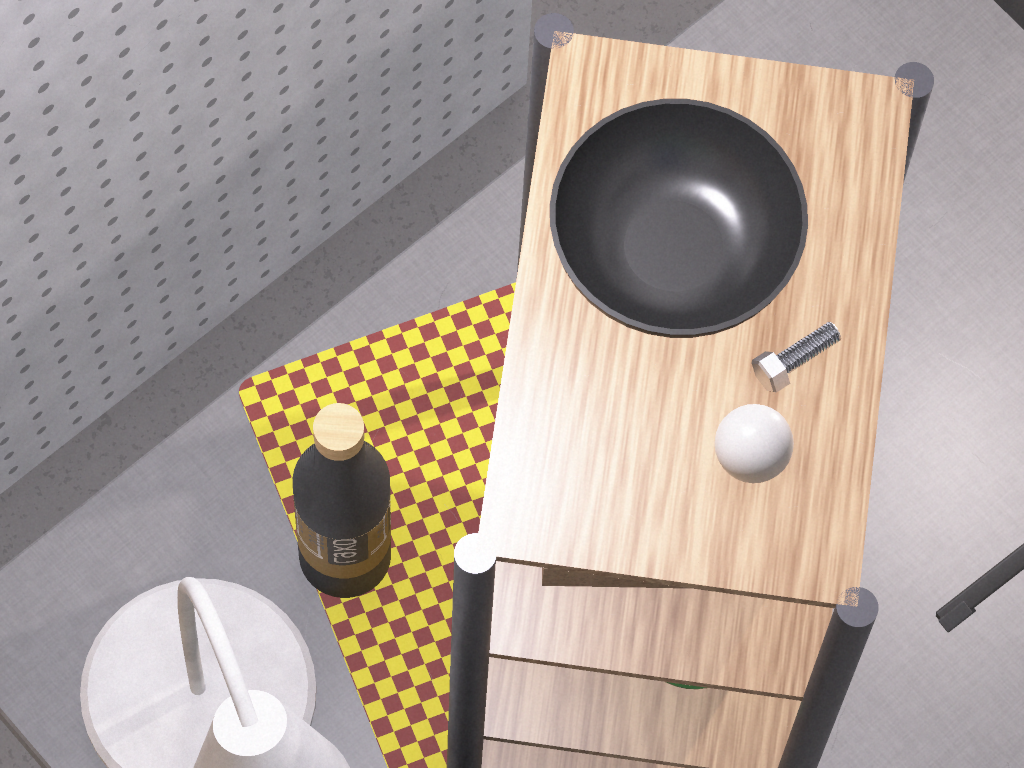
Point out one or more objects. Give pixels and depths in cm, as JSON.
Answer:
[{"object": "bottle", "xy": [342, 506], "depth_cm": 216.8}, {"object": "ball", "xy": [754, 443], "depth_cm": 178.5}]

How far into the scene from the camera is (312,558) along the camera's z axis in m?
2.259

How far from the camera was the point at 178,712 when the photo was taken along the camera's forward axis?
2.262 metres

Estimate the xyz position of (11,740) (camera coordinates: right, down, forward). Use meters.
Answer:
(-0.444, 0.316, 3.175)

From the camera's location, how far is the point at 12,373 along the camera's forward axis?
10.048 feet

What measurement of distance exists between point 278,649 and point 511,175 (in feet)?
1.227

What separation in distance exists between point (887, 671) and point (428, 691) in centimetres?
29.6

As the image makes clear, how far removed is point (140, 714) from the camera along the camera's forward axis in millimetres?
2260

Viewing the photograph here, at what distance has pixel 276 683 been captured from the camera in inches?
89.38

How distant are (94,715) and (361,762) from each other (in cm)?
17.1

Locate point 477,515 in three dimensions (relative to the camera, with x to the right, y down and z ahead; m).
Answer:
(-0.023, 0.086, 2.334)

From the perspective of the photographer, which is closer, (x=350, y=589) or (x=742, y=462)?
(x=742, y=462)

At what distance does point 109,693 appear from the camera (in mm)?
2265

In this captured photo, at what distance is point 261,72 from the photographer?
2.952 meters

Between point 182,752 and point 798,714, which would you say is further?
point 182,752

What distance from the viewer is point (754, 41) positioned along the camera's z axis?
8.096 ft

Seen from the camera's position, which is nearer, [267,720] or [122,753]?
[267,720]

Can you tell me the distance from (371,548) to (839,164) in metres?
0.490
